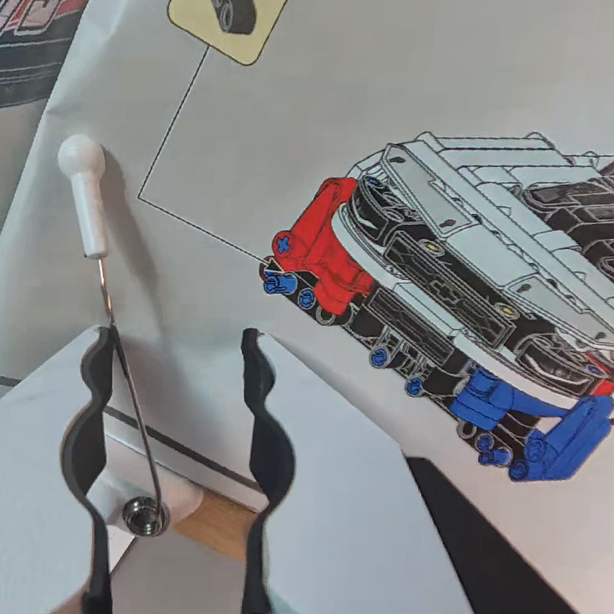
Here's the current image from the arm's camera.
- Please report the distance between the lens and point (52, 203).
[a] 36.2 centimeters
[b] 12.7 centimeters
[c] 21.4 centimeters
- [b] 12.7 centimeters
- Please report the distance between the lens and point (473, 207).
[a] 7.3 centimeters
[b] 28.0 centimeters
[c] 14.3 centimeters
[d] 54.8 centimeters
- [c] 14.3 centimeters
- Please report the distance between the lens and point (328, 268).
[a] 24.2 centimeters
[b] 14.3 centimeters
- [b] 14.3 centimeters
